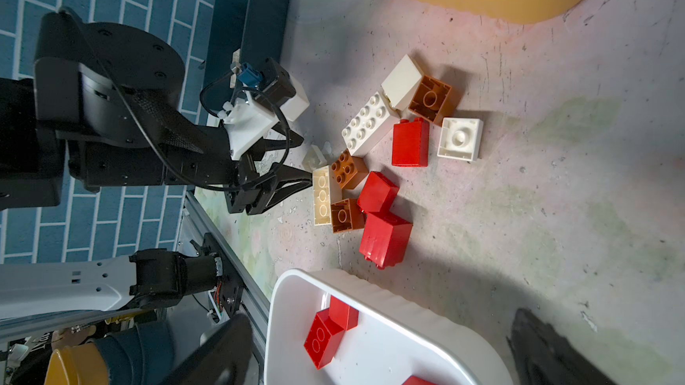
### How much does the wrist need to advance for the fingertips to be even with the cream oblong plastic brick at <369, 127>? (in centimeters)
Roughly 21.1 cm.

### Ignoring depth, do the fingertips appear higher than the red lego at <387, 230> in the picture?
No.

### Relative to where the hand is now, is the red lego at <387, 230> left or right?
Right.

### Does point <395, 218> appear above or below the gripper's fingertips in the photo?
Above.

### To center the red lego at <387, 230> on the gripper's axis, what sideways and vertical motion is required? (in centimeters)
Right 1.2 cm, then down 6.5 cm.

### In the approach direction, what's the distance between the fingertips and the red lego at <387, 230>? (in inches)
About 5.1 in.

